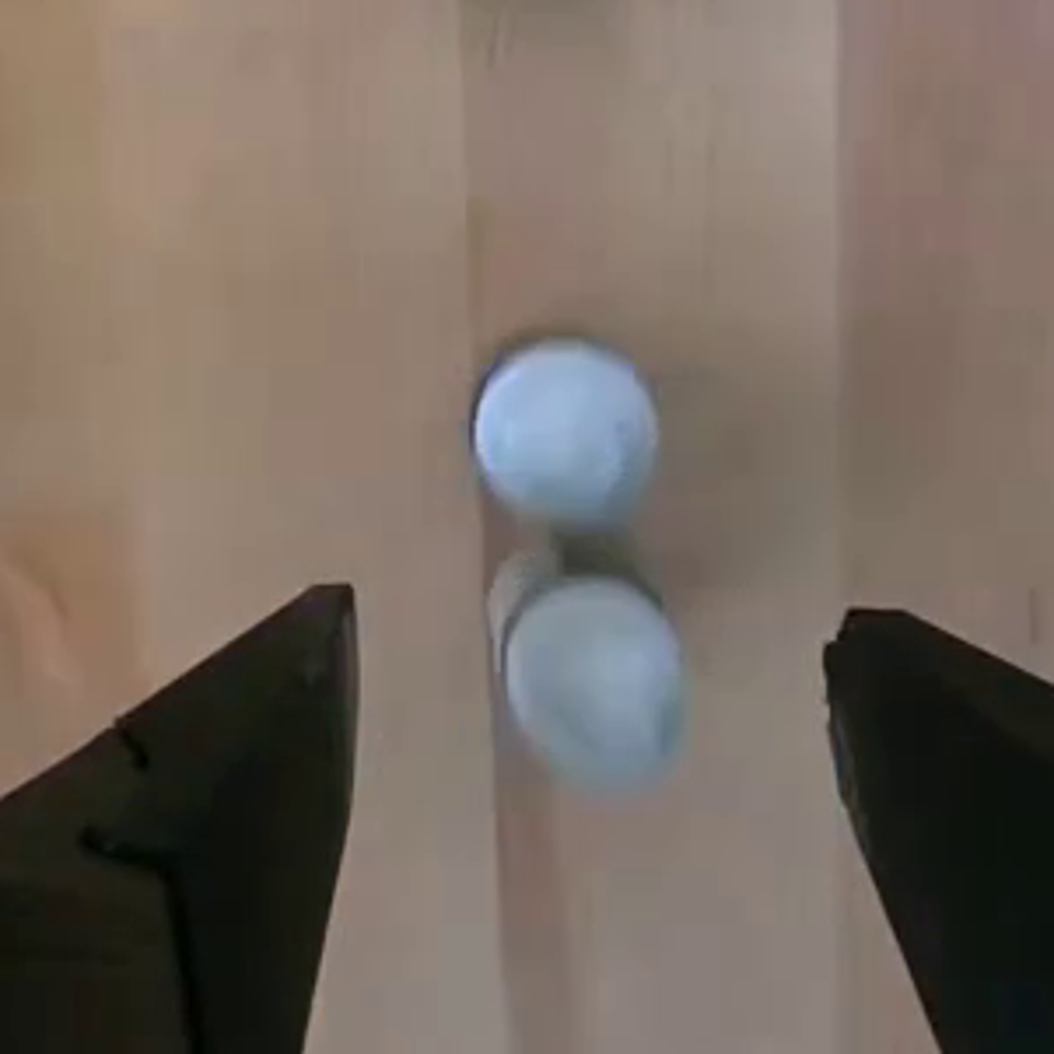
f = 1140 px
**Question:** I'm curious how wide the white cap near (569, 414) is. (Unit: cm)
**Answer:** 1.8 cm

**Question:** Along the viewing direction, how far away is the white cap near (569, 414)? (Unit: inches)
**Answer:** 4.4 in

